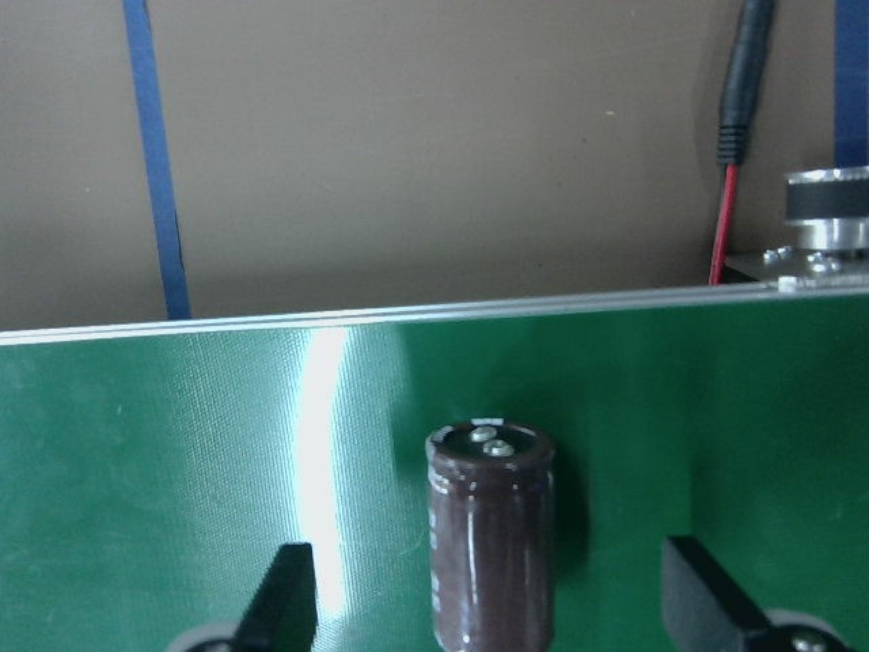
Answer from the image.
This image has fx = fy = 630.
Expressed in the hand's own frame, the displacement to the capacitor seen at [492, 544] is 1 millimeter to the right, 9 millimeters up and 11 millimeters back.
